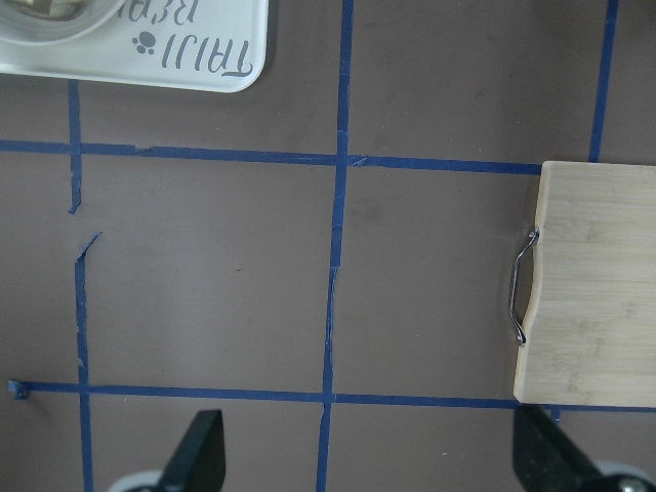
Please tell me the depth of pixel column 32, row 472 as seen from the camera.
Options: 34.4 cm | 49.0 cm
49.0 cm
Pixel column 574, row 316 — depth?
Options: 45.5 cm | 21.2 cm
45.5 cm
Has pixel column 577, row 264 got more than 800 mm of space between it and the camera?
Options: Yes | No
No
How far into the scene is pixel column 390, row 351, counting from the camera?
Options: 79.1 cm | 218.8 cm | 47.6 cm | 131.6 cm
47.6 cm
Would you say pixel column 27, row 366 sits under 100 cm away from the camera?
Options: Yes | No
Yes
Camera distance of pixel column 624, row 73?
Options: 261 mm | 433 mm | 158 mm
433 mm
